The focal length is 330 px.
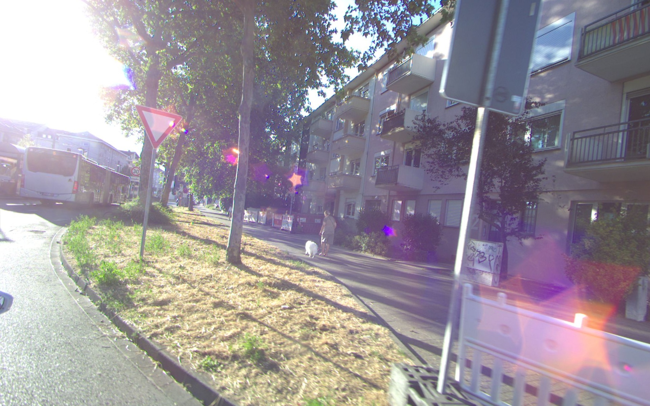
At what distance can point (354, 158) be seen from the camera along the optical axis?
85.3ft

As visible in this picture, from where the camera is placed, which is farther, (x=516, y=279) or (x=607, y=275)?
(x=516, y=279)

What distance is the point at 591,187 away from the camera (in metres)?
9.70

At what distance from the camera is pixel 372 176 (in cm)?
2274

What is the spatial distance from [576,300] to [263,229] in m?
19.0

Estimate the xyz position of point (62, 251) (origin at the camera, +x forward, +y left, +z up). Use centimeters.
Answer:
(692, 547, -78)

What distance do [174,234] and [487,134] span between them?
451 inches

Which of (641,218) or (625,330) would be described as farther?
(641,218)

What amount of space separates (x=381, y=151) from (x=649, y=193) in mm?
14581

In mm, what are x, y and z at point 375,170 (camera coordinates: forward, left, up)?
(22902, -3363, 2748)

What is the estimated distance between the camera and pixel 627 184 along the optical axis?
8876 mm

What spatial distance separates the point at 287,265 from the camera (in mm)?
8292

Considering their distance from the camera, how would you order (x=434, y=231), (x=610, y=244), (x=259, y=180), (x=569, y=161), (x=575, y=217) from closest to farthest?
(x=610, y=244) < (x=569, y=161) < (x=575, y=217) < (x=434, y=231) < (x=259, y=180)

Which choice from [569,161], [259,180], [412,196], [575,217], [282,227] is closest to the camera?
[569,161]

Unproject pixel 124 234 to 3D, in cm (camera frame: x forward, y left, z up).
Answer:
(1028, 623, -65)

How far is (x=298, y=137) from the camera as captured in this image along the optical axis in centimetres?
3350

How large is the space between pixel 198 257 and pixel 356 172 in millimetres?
21831

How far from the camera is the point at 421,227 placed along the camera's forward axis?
14.0 metres

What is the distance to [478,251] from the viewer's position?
9013 mm

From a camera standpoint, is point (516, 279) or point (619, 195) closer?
point (619, 195)

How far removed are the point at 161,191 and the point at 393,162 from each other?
63.9ft

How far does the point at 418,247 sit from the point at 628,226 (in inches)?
289

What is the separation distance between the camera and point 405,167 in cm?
1691
